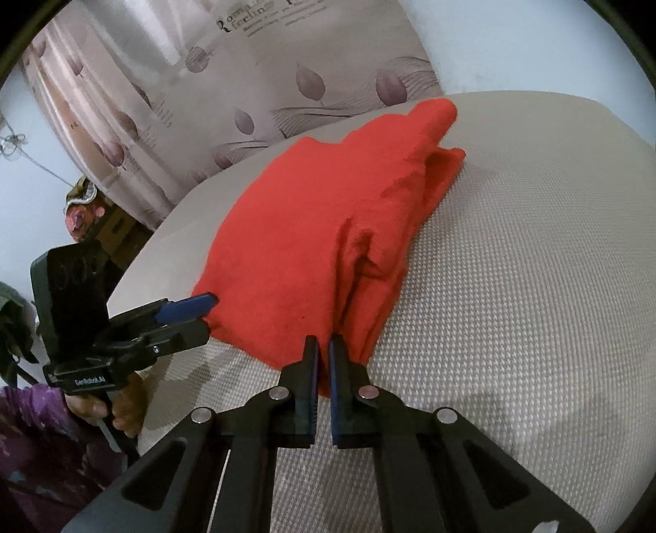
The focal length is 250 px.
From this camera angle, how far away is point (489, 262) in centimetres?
12.6

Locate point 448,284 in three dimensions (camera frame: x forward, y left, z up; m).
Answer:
(0.133, -0.070, -0.004)

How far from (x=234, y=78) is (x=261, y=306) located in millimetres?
576

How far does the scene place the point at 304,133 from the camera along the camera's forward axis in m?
0.484

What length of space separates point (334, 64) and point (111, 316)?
2.399ft

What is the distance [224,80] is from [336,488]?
2.316ft

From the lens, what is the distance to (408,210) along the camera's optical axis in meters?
0.137

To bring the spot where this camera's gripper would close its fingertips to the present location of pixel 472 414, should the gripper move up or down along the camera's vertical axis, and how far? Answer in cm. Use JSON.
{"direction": "down", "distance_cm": 2.4}

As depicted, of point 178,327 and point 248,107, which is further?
point 248,107

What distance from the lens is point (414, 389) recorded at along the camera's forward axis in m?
0.107

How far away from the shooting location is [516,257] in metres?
0.118

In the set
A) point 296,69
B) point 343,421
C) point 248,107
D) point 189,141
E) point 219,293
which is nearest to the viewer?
point 343,421

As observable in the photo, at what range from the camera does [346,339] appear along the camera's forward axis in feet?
0.427

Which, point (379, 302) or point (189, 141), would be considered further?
point (189, 141)

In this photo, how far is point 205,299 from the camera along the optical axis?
0.191 metres

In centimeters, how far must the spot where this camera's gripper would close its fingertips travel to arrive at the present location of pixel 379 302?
3.6

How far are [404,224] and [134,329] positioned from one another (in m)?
0.233

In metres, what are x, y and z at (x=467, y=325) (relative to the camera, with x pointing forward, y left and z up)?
(0.113, -0.072, -0.025)

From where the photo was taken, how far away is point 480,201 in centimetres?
15.6

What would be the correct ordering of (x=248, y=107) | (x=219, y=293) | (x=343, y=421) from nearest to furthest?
1. (x=343, y=421)
2. (x=219, y=293)
3. (x=248, y=107)

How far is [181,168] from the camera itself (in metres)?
0.714

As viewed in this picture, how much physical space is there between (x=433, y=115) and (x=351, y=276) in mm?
131

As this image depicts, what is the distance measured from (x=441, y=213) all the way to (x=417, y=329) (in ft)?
0.303

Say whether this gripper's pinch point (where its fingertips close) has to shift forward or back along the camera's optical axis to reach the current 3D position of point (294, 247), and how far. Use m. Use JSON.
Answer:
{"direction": "forward", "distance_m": 0.026}

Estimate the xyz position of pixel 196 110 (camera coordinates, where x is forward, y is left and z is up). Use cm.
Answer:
(50.2, 35.0, 44.9)

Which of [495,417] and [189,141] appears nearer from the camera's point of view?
[495,417]

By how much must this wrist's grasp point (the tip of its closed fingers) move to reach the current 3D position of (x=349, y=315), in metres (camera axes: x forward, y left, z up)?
(0.006, -0.012, 0.016)
